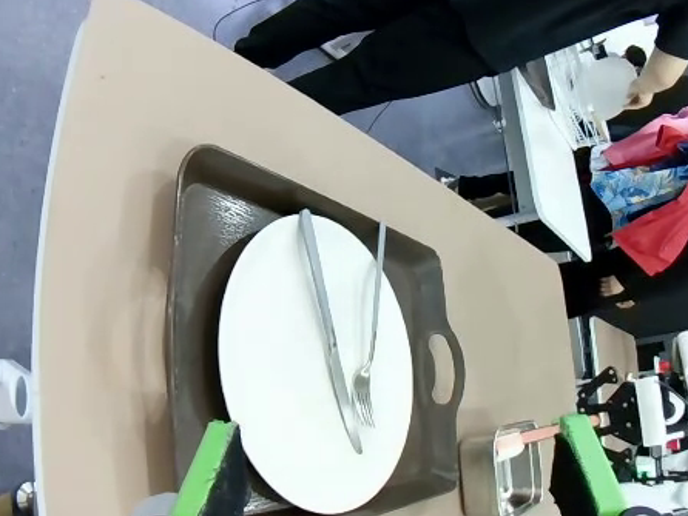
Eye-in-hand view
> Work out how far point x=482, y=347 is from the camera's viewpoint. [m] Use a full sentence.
Point x=482, y=347 lies at roughly 0.797m from the camera.
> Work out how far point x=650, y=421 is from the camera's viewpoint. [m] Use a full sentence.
Point x=650, y=421 lies at roughly 0.517m from the camera.
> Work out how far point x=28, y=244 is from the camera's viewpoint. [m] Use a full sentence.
Point x=28, y=244 lies at roughly 1.127m from the camera.
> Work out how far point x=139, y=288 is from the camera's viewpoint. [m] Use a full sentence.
Point x=139, y=288 lies at roughly 0.363m from the camera.
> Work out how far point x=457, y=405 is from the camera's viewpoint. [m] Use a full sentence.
Point x=457, y=405 lies at roughly 0.649m from the camera.
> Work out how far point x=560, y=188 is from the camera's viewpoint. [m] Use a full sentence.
Point x=560, y=188 lies at roughly 1.545m from the camera.
